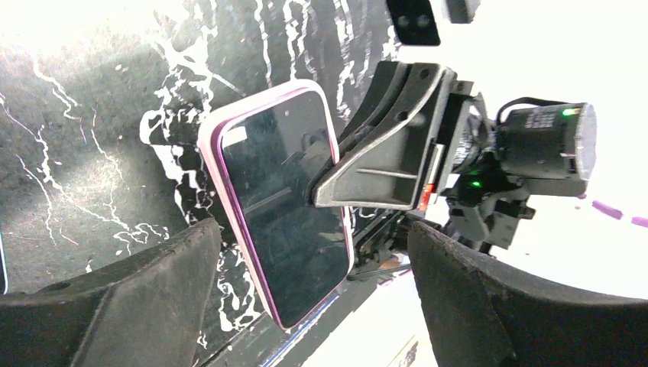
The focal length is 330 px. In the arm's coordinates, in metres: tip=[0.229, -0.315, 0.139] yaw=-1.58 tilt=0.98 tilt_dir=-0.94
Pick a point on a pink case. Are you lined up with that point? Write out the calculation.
Pink case: at (215, 172)
Where the gripper would land if lowered straight down: (252, 202)
Error right in the image ≈ -0.016 m
Error up in the image ≈ 0.020 m
Image right, in the arm's axes = (cos(yaw), sin(yaw)) = (cos(-1.58), sin(-1.58)) = (-0.009, -1.000)
Image up, in the arm's axes = (-sin(yaw), cos(yaw)) = (1.000, -0.009)
Move = error right × image right + error up × image up = -0.016 × (-0.009, -1.000) + 0.020 × (1.000, -0.009) = (0.020, 0.016) m
Target = tip + move = (0.229, -0.315) + (0.020, 0.016) = (0.249, -0.299) m
Distance to move = √(0.020² + 0.016²) = 0.026 m
Lined up (within 0.02 m)? 0.026 ≥ 0.02, so no
